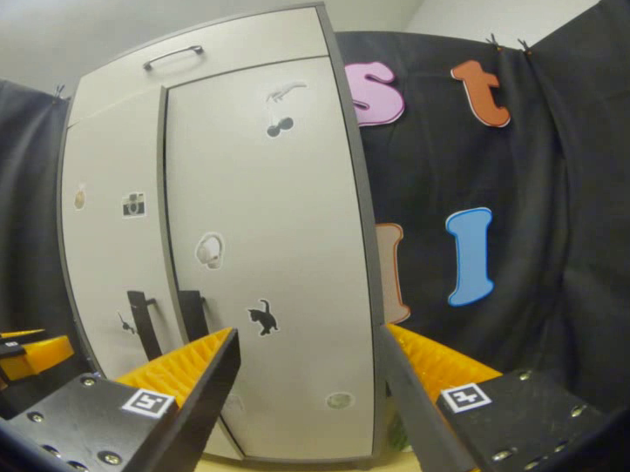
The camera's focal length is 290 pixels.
Find the distance between the spot at pixel column 224, row 257 and the camera. I need it in inches. Tell me briefly. The spot at pixel column 224, row 257 sits about 14.5 inches away.
How far into the scene is the spot at pixel column 323, row 208, counting from the camera? I need it in inches. Tell me briefly. The spot at pixel column 323, row 208 sits about 13.9 inches away.
Is the spot at pixel column 378, row 171 nearer to the camera than the spot at pixel column 359, row 165, or the other way round? Tell me briefly. The spot at pixel column 359, row 165.
How far off is the spot at pixel column 370, row 246 from whoever took this picture? I need it in inches. Tell me briefly. Its depth is about 13.9 inches.
Tell me if the spot at pixel column 118, row 255 is nearer to the camera than 9 inches. No
From the viewpoint of this shot, is the spot at pixel column 111, row 137 under 30 inches away? Yes
Could you tell me how far apart the spot at pixel column 323, row 208 and the spot at pixel column 118, row 255 really are? I need it in inches. Tell me briefly. I get 12.9 inches.
